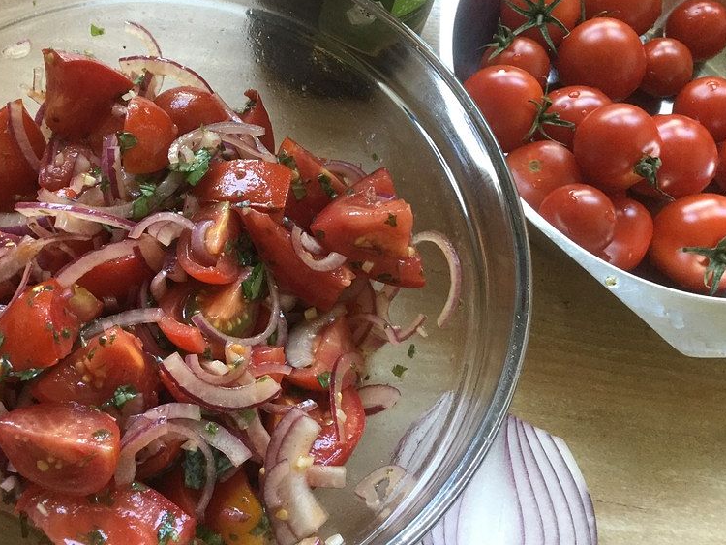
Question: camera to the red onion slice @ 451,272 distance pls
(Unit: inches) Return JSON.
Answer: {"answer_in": 15.7}

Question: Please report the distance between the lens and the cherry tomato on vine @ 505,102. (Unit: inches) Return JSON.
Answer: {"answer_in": 18.0}

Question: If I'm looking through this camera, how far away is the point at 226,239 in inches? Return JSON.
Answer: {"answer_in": 14.4}

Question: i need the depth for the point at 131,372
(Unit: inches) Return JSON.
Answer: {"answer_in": 13.7}

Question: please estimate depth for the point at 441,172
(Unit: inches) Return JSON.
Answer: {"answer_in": 16.2}

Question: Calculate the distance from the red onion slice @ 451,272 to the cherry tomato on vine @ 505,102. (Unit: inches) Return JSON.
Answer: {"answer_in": 3.7}

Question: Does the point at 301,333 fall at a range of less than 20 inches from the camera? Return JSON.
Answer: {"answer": true}

